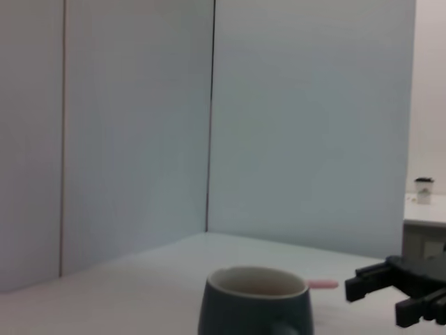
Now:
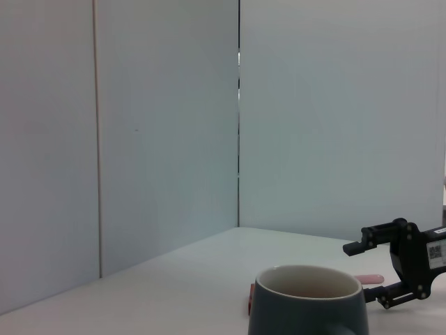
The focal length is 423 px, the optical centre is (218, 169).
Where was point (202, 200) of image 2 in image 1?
[170, 203]
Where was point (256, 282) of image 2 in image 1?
[207, 280]
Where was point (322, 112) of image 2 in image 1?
[292, 122]
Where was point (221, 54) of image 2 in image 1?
[195, 59]
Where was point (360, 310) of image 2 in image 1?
[305, 309]
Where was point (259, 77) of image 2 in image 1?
[232, 85]
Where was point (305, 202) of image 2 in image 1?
[272, 209]
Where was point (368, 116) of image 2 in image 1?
[335, 127]
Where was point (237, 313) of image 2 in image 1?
[194, 314]
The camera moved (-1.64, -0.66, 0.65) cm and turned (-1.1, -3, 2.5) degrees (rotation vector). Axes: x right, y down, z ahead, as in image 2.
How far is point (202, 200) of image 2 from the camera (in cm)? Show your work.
Match in image 1: (170, 203)
Lens distortion: small
With the camera's turn undone = (170, 203) rotated by (1.1, 3, -2.5) degrees = (194, 196)
Parallax in x = 194 - 202 = -8 px, too small to triangulate
Depth ≈ 83.5 cm
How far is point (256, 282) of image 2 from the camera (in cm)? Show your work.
Match in image 1: (207, 280)
Lens distortion: small
With the camera's turn undone = (207, 280) rotated by (1.1, 3, -2.5) degrees = (234, 271)
Parallax in x = 234 - 256 = -22 px
Pixels from centre = 234 - 218 = 16 px
Depth = (focal length · move right - pixels from centre · move ahead) / parallax = (423 · (-1.64) - 16 · 0.65) / (-22) = (-693.72 - 10.4) / (-22) = -704.12 / (-22) = 32.0 cm
